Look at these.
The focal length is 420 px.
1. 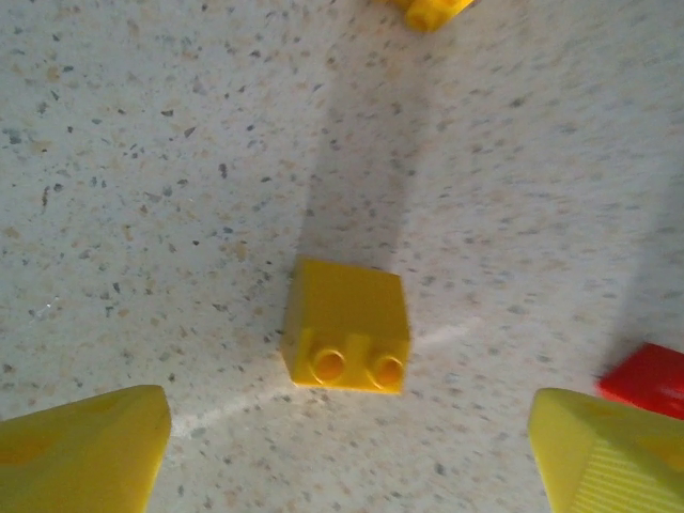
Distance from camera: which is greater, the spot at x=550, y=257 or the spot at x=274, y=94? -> spot at x=550, y=257
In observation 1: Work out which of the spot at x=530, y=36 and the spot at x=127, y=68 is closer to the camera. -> spot at x=127, y=68
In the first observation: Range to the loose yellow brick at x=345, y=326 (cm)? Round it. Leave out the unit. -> 11
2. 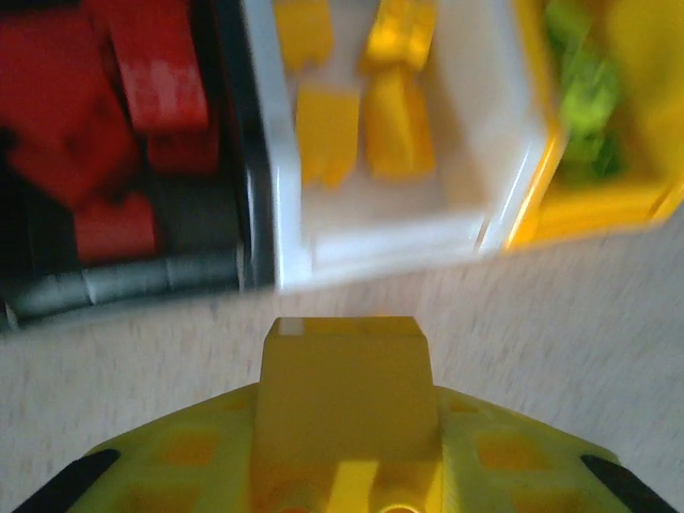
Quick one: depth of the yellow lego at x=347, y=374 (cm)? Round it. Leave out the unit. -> 8
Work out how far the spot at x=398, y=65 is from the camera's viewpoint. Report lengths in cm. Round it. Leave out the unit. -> 22
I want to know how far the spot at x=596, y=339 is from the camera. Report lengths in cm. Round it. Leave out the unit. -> 26
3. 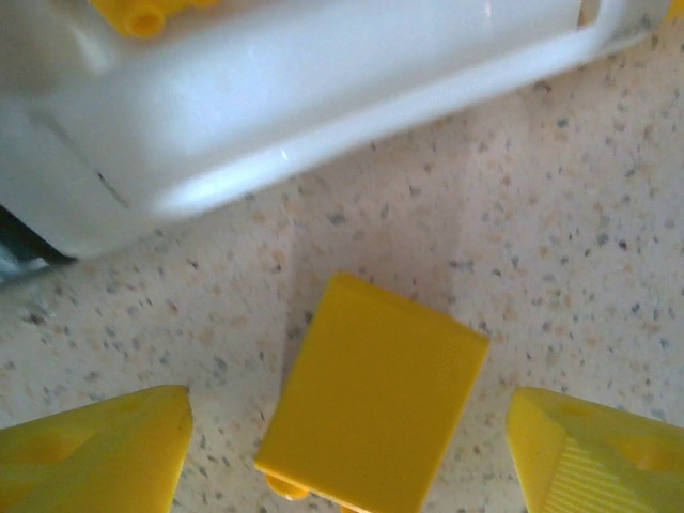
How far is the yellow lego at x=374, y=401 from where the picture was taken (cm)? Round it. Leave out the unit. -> 8
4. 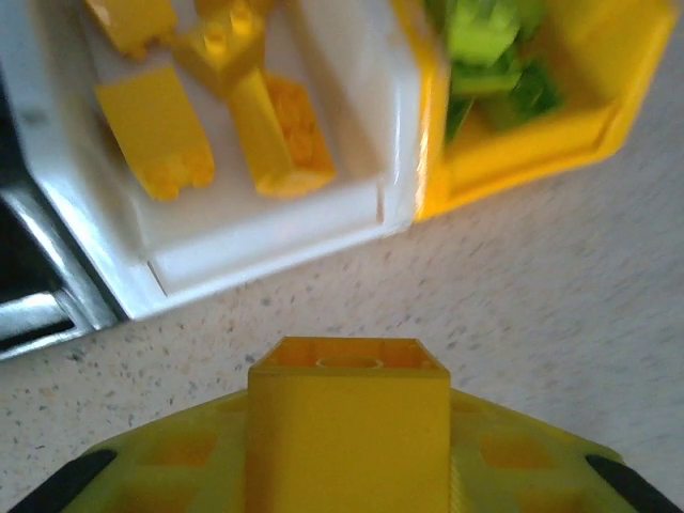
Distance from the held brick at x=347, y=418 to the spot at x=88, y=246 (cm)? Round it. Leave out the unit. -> 11
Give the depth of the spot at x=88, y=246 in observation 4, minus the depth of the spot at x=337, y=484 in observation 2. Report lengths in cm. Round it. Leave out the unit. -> 6
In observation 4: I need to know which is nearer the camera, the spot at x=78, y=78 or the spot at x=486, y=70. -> spot at x=78, y=78
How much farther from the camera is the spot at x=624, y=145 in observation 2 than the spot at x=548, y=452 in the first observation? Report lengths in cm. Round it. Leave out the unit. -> 18
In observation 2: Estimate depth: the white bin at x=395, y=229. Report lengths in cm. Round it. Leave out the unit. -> 20
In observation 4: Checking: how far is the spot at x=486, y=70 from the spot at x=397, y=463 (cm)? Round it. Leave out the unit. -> 18
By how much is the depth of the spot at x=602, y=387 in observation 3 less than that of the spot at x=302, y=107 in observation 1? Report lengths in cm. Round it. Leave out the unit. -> 2
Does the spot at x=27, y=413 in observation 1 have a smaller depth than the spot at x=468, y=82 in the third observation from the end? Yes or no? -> Yes
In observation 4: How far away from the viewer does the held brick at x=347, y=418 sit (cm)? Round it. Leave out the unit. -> 6
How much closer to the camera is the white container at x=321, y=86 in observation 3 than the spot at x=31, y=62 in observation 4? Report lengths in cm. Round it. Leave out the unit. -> 5
